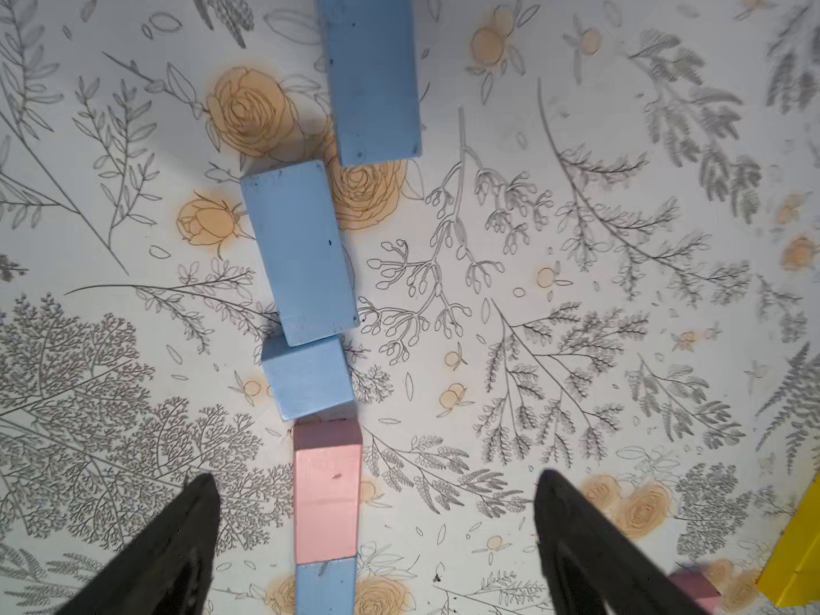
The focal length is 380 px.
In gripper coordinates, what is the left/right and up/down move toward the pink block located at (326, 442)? To center the pink block located at (326, 442) on the tool axis, the gripper moves 0.019m to the left and 0.046m down.
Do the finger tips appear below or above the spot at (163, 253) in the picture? In the picture, the finger tips are below the spot at (163, 253).
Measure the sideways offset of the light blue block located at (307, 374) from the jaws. The sideways correction needed to align the end effector with the light blue block located at (307, 374) is 0.025m to the left.
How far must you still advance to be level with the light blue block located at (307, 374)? Only counting the approach direction, the light blue block located at (307, 374) is forward of the fingertip plane by 0.054m.
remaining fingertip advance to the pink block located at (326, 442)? Projected onto the approach axis, the distance from the fingertips to the pink block located at (326, 442) comes to 0.052m.
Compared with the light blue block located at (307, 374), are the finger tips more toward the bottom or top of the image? The finger tips are closer to the bottom edge than the light blue block located at (307, 374).
